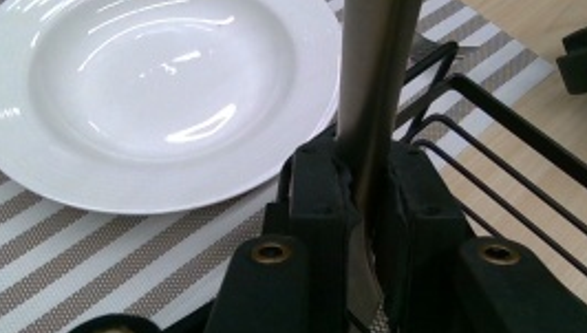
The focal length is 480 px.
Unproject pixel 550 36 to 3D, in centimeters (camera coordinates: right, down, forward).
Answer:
(19.6, -9.9, 35.1)

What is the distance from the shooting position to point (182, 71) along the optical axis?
30.6 centimetres

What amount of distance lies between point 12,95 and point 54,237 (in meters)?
0.080

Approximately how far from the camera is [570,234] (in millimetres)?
264

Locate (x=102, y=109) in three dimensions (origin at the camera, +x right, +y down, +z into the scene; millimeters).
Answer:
(-112, -34, 288)

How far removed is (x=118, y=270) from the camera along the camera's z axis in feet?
0.804

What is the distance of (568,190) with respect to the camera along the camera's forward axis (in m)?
0.279

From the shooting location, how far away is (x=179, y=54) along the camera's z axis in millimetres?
314

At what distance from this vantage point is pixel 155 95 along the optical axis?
295mm

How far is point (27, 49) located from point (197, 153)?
118mm

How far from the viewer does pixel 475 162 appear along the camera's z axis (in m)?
0.288

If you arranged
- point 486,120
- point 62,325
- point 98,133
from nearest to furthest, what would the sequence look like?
point 62,325 < point 98,133 < point 486,120

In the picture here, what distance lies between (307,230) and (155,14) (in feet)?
0.942

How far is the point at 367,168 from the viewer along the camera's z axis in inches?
3.69

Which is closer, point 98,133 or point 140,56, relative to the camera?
point 98,133

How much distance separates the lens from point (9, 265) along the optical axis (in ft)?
0.801

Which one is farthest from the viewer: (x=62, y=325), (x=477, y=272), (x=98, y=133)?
(x=98, y=133)

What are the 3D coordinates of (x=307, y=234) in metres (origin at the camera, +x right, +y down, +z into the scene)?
(0.002, 0.011, 0.080)

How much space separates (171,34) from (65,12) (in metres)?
0.064

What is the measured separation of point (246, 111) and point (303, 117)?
45 millimetres

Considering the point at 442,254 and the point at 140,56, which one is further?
the point at 140,56

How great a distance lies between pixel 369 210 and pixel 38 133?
21.4cm

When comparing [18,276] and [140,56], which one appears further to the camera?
[140,56]
